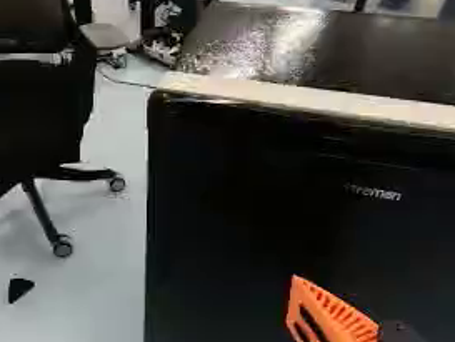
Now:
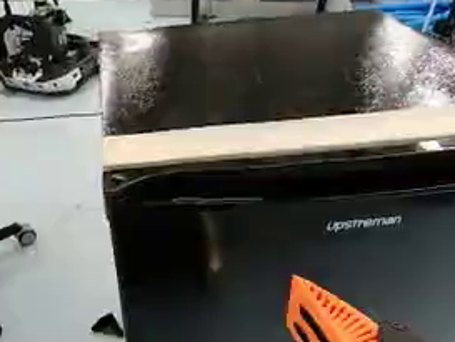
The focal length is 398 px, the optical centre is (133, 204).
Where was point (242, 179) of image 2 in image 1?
[263, 126]
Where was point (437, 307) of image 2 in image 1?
[446, 318]
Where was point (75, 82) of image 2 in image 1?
hidden
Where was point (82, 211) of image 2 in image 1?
hidden
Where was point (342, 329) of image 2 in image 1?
on the gripper
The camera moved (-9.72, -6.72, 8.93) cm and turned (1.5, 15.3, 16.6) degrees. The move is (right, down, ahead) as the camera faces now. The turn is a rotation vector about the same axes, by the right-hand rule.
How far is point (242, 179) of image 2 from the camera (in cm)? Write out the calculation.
Match in image 1: (263, 126)
Lens distortion: small
Corrected for the turn = (263, 126) rotated by (-1.5, -15.3, -16.6) degrees = (129, 122)
Parallax in x = 129 − 242 = -113 px
Pixels from centre = 129 − 133 = -4 px
Depth = (focal length × move right − pixels from centre × move ahead) ÷ parallax = (398 × (-9.72) − (-4) × 8.93) ÷ (-113) = (-3868.56 − (-35.72)) ÷ (-113) = -3832.84 ÷ (-113) = 33.9 cm
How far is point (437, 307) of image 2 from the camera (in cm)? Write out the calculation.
Match in image 1: (446, 318)
Lens distortion: small
Corrected for the turn = (446, 318) rotated by (-1.5, -15.3, -16.6) degrees = (320, 244)
Parallax in x = 320 − 437 = -117 px
Pixels from centre = 320 − 133 = 187 px
Depth = (focal length × move right − pixels from centre × move ahead) ÷ parallax = (398 × (-9.72) − 187 × 8.93) ÷ (-117) = (-3868.56 − 1669.91) ÷ (-117) = -5538.47 ÷ (-117) = 47.3 cm
